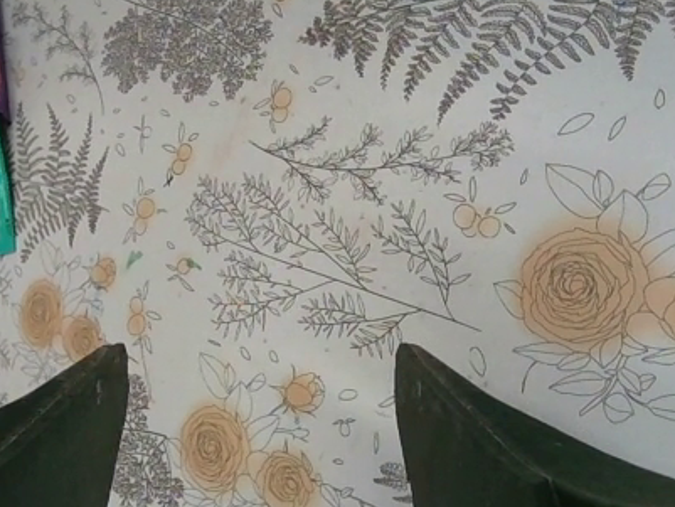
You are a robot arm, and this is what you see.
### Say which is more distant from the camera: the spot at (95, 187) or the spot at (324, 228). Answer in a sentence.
The spot at (95, 187) is more distant.

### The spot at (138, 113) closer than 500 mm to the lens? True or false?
true

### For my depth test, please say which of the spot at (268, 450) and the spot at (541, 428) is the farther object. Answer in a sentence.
It would be the spot at (268, 450).

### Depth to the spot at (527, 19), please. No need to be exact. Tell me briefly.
Around 257 mm.

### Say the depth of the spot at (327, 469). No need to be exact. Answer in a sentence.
It's 269 mm away.

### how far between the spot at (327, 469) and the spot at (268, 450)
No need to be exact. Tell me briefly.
Close to 30 mm.

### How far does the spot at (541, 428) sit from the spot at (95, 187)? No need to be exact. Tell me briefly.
About 317 mm, straight-line.

